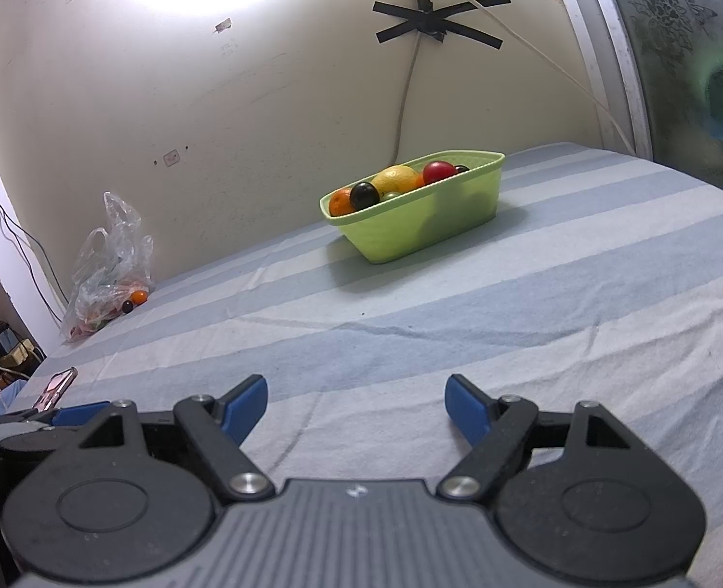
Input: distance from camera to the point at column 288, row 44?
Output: Relative to the camera, the point at column 288, row 44 sits at a depth of 459 millimetres.
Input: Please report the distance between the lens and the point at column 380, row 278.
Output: The depth of the point at column 380, row 278 is 287 millimetres.
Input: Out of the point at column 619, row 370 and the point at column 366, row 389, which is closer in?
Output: Between the point at column 619, row 370 and the point at column 366, row 389, the one more in the foreground is the point at column 619, row 370.
